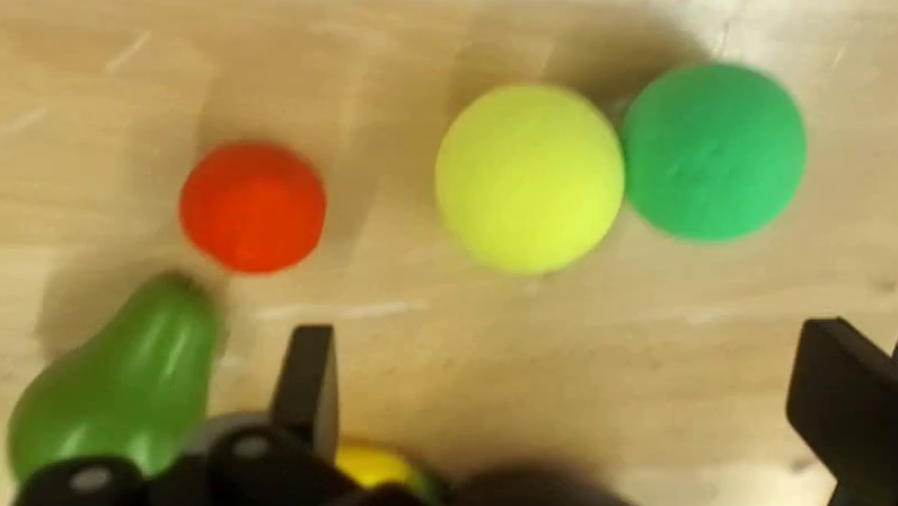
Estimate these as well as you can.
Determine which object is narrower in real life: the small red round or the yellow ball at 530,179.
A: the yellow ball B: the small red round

B

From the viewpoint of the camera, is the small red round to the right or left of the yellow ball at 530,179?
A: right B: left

B

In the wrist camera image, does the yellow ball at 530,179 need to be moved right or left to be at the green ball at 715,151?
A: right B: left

A

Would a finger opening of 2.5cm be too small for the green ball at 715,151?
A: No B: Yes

B

